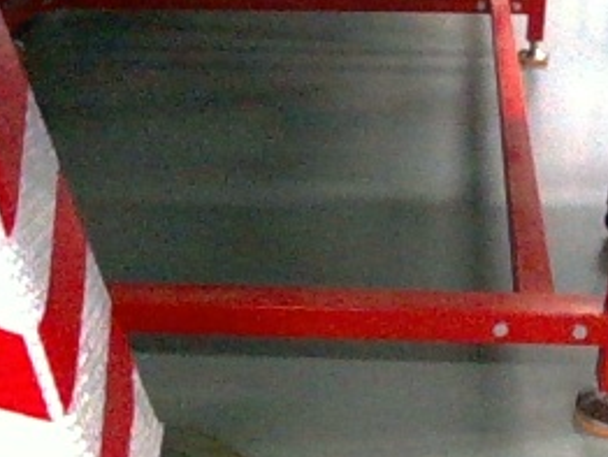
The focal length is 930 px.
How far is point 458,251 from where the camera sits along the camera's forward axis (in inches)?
53.57

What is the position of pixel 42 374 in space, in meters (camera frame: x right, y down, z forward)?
(-0.175, 0.101, 0.650)

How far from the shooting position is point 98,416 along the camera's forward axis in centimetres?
71.8

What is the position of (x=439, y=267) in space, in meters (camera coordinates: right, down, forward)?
(0.195, 0.058, 1.320)

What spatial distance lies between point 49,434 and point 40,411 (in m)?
0.020

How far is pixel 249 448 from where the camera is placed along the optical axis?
0.996m

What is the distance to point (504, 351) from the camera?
3.706 feet

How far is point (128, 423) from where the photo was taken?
2.562 feet

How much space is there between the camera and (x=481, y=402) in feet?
3.409

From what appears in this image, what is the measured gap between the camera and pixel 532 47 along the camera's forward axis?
2163 millimetres

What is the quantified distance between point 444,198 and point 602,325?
0.628 metres

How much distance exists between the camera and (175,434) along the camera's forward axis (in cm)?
97.7

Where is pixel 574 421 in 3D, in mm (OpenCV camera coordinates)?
(300, 215, 997)

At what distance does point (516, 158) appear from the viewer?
1301 millimetres
